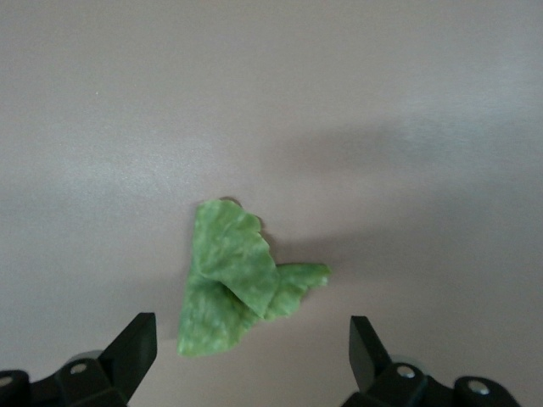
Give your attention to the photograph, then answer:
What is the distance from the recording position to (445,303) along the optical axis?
0.868 feet

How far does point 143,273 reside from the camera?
0.26m

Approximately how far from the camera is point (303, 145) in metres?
0.25

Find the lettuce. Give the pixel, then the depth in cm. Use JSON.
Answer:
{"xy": [238, 281], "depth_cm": 24.4}

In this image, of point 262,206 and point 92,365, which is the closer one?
point 92,365

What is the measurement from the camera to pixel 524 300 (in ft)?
0.87

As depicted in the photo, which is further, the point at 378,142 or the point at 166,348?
the point at 166,348

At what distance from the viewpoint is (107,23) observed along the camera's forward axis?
23.5 cm

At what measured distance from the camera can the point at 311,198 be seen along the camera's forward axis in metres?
0.25

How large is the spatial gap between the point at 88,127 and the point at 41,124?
35mm

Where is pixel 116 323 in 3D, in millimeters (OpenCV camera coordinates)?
(-128, 95, 266)

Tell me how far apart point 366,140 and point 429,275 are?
12.0cm

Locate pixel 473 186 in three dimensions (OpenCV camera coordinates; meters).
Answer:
(0.154, -0.016, 0.253)

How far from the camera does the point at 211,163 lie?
24.9 cm

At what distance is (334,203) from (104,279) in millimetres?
192

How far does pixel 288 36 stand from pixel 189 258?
183mm

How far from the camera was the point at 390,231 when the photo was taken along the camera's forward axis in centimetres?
25.7
